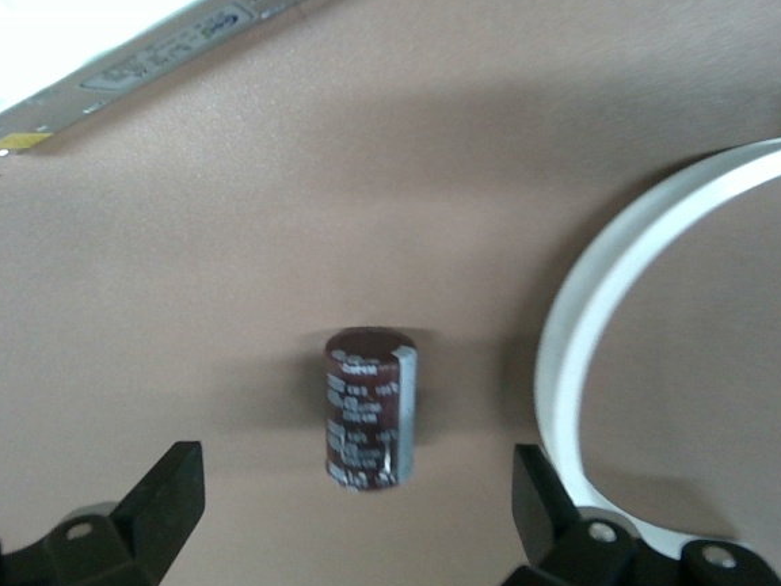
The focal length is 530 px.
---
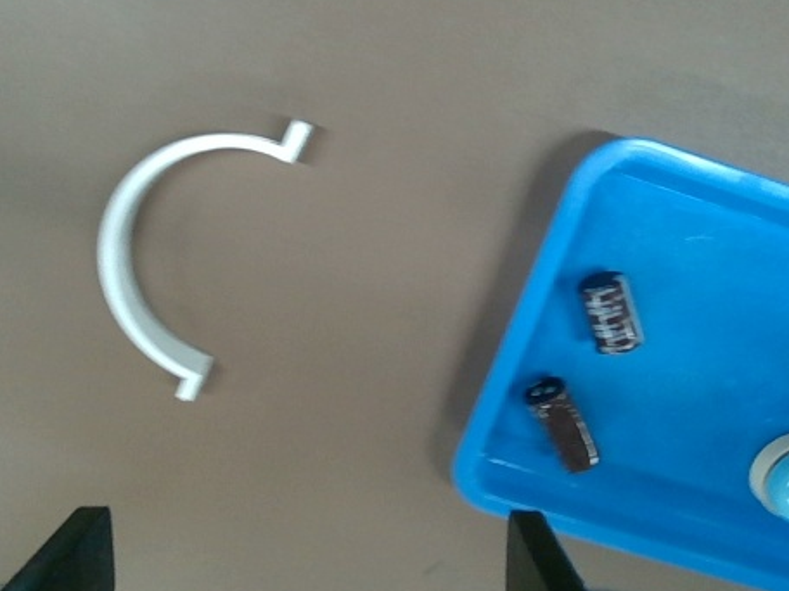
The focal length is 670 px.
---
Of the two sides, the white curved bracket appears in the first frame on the right.
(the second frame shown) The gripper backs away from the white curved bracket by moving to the right.
